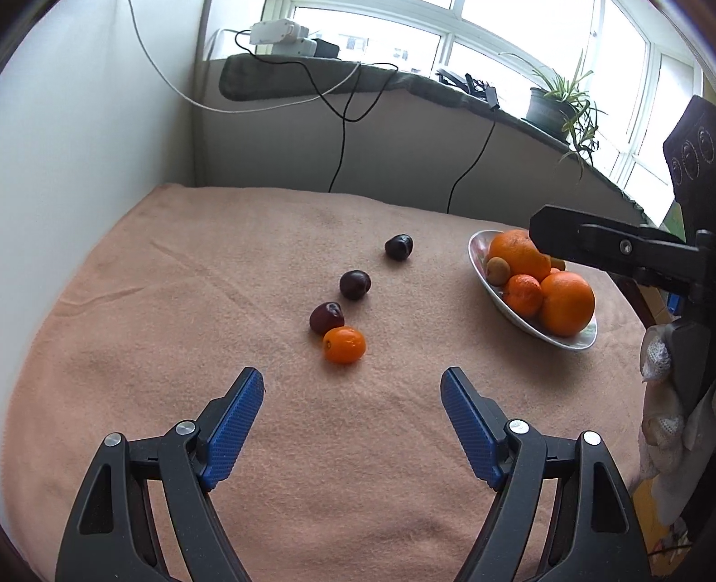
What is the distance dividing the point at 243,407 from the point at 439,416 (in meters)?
0.122

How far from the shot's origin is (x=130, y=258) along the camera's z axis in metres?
0.199

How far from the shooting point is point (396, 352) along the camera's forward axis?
7.63 inches

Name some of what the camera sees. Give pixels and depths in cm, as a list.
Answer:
- desk [177, 358]: 14.9 cm
- dark red cherry [326, 317]: 18.8 cm
- bowl [503, 308]: 21.4 cm
- small orange fruit [343, 344]: 17.0 cm
- windowsill [426, 86]: 37.6 cm

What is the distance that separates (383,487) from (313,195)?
326mm

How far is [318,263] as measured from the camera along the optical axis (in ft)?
0.818

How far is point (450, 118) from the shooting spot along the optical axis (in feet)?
1.363

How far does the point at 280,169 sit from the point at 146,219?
26.8 cm

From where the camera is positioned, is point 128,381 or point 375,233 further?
point 375,233

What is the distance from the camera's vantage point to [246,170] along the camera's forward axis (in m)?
0.444

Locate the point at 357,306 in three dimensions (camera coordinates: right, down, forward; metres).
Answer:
(-0.001, 0.012, 0.220)

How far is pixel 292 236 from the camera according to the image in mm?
271

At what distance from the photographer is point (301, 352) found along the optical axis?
0.178m

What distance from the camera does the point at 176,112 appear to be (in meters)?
0.296

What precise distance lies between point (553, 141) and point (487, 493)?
673 mm

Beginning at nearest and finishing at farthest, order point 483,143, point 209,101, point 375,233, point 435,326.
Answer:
point 435,326 → point 375,233 → point 209,101 → point 483,143

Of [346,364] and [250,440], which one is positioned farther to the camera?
[346,364]

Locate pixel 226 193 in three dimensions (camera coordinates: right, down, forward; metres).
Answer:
(-0.168, -0.126, 0.314)
